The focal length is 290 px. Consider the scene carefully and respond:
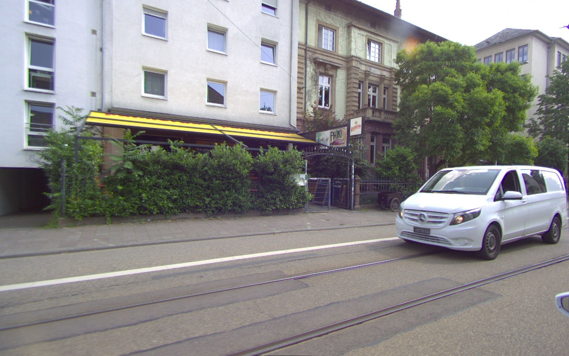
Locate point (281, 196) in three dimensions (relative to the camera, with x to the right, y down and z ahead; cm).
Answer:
(-19, 62, 1164)

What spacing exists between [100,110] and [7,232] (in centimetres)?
707

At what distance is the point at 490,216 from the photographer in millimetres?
5850

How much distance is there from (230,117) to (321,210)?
7.76 metres

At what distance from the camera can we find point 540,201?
6946mm

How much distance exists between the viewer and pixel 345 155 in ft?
44.6

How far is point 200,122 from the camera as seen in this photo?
14.9 metres

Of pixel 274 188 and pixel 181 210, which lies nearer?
pixel 181 210

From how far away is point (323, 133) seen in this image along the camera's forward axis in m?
15.5

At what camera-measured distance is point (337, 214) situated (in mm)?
11900

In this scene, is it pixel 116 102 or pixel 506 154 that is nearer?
pixel 116 102

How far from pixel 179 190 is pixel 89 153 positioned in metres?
2.94

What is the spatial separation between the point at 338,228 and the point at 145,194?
20.1 ft

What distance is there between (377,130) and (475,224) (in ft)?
49.8

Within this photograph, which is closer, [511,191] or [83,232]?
[511,191]

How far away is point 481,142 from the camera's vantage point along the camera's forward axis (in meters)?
15.8

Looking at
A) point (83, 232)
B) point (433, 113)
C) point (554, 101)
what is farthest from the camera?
point (554, 101)

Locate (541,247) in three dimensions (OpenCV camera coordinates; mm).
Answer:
(5831, 1475, 6675)

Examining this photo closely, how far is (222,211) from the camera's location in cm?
1052

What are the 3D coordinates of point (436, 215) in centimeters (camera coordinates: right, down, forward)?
(335, 76, 650)

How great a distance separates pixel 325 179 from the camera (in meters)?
14.6

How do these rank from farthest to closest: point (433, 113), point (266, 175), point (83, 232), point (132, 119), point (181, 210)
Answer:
point (433, 113)
point (132, 119)
point (266, 175)
point (181, 210)
point (83, 232)

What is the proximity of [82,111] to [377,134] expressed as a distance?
17.1 m
